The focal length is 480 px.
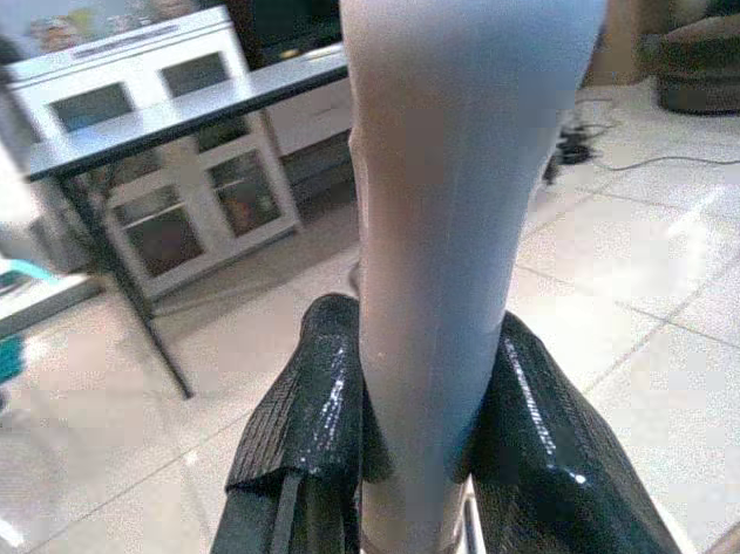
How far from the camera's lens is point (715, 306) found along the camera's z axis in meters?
1.045

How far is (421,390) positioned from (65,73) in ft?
5.345

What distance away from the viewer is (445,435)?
67mm

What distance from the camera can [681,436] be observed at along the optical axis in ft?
2.708

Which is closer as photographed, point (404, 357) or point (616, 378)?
point (404, 357)

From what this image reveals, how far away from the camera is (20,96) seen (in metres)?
1.284

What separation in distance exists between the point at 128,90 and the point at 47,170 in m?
0.615

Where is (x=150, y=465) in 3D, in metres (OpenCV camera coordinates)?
(-0.485, 0.418, 1.053)

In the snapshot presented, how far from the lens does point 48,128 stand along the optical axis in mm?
1333

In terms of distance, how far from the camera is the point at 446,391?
6.3 centimetres

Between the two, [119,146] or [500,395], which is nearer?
[500,395]

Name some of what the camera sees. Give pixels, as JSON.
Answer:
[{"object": "pale broom handle", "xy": [462, 207]}]

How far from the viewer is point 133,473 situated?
3.429 ft

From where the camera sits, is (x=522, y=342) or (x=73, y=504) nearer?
(x=522, y=342)

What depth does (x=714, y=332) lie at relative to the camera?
0.990 metres

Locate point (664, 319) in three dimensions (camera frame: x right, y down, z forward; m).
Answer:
(0.655, 0.094, 1.052)

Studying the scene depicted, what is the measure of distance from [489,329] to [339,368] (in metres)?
0.020

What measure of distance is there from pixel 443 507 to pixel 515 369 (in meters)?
0.029
